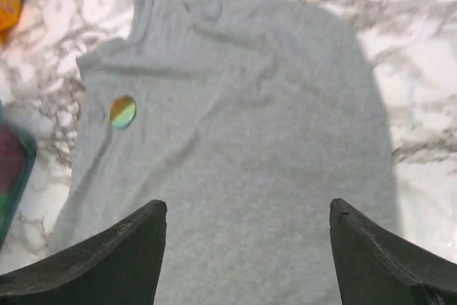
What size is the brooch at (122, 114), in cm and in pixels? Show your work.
Actual size ≈ 4.5 cm
Edge pixels: (122, 96), (122, 128)
Size in pixels = 128 − 96 = 32 px
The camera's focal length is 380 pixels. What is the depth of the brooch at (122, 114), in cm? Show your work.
Distance from the camera = focal length × actual size / size in pixels = 380 × 4.5 / 32 = 53.4 cm
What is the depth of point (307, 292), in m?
0.342
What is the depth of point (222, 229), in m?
0.395
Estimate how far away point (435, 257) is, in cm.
8.9
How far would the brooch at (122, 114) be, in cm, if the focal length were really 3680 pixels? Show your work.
Distance from the camera = focal length × actual size / size in pixels = 3680 × 4.5 / 32 = 517.5 cm
